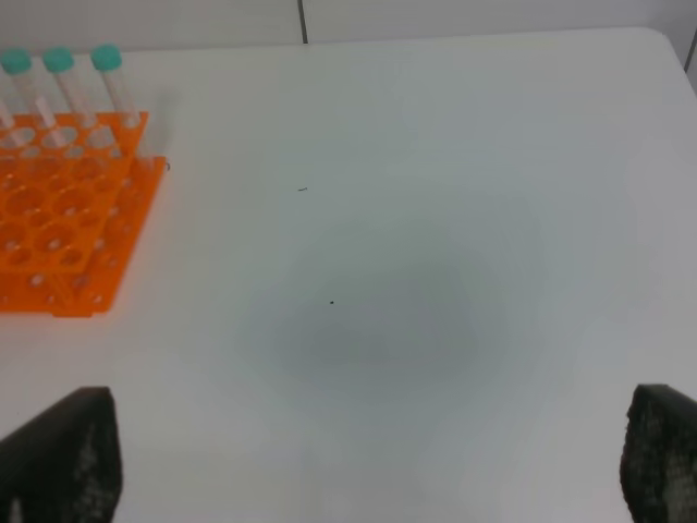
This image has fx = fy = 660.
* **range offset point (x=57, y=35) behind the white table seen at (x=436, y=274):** 175 mm
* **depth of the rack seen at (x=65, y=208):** 401 mm
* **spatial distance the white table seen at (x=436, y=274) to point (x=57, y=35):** 409 mm
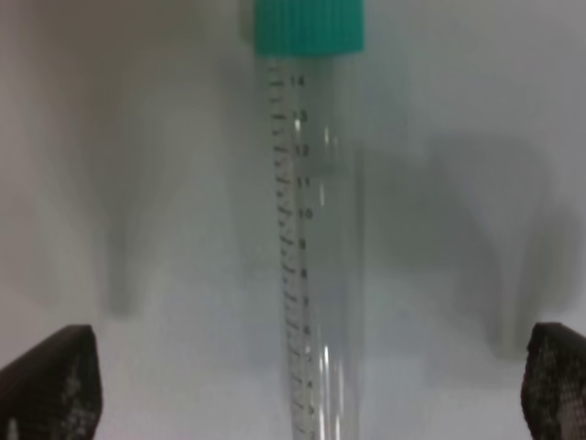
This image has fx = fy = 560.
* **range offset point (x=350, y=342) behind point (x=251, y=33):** 21 mm
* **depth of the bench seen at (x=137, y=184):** 135 mm
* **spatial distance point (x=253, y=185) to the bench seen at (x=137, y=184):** 28 mm
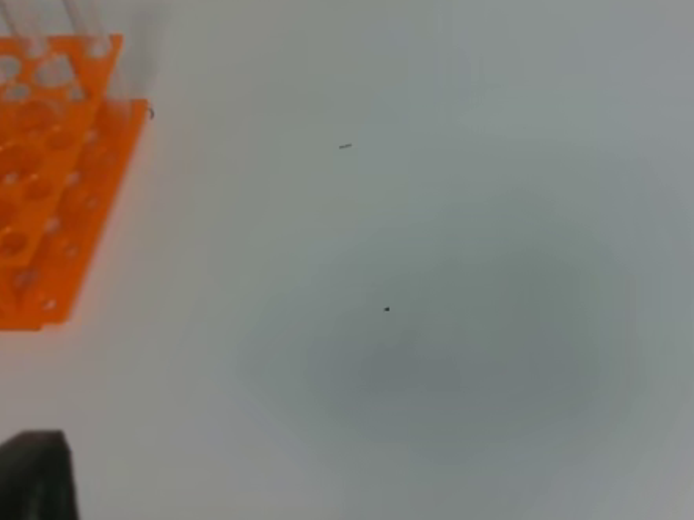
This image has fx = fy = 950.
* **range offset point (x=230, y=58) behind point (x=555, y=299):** 114 mm
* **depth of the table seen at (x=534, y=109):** 468 mm
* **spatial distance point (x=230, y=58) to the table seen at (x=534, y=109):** 161 mm
